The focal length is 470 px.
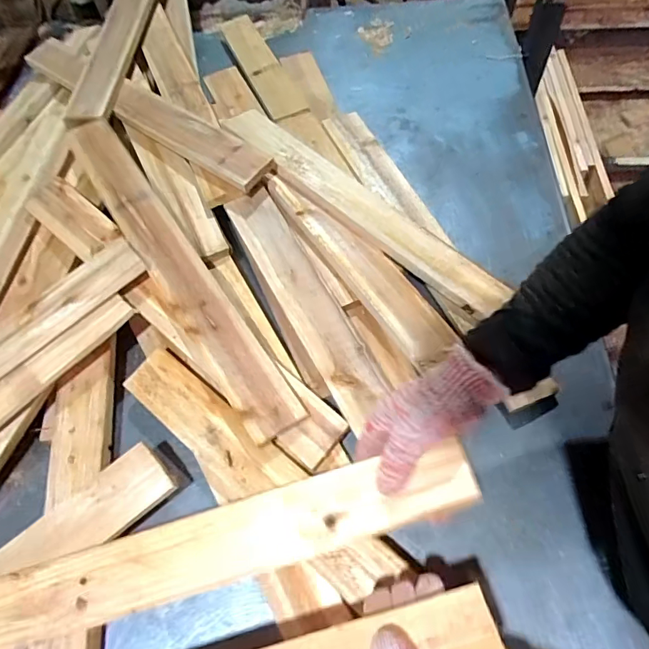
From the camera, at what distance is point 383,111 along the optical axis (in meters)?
0.758

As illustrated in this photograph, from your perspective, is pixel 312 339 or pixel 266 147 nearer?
pixel 312 339

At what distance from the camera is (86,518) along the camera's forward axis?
17.41 inches

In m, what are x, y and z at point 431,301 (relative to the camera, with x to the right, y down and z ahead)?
(0.126, -0.027, 0.547)

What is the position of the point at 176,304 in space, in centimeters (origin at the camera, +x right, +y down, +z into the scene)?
(-16.5, -2.2, 52.0)

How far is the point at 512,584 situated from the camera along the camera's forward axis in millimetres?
430

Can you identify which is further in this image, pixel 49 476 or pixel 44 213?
pixel 44 213

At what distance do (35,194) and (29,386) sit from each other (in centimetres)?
26.7

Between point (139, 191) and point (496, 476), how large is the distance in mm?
528

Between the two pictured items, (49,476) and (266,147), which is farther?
(266,147)

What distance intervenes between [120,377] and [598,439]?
532 millimetres

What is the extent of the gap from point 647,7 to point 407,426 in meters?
2.240

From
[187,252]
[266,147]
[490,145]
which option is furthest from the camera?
[490,145]

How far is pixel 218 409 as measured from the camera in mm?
497

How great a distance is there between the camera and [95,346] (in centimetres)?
52.2

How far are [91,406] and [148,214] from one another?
0.773 ft

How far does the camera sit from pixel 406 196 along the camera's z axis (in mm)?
638

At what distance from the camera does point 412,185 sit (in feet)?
2.225

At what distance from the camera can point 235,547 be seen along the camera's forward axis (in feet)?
1.264

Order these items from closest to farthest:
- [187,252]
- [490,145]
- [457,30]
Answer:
[187,252]
[490,145]
[457,30]

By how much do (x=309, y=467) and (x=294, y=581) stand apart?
0.329ft

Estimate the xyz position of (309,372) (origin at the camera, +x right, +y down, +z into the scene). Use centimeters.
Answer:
(-1.7, 5.4, 52.8)

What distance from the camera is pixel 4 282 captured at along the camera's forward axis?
568mm
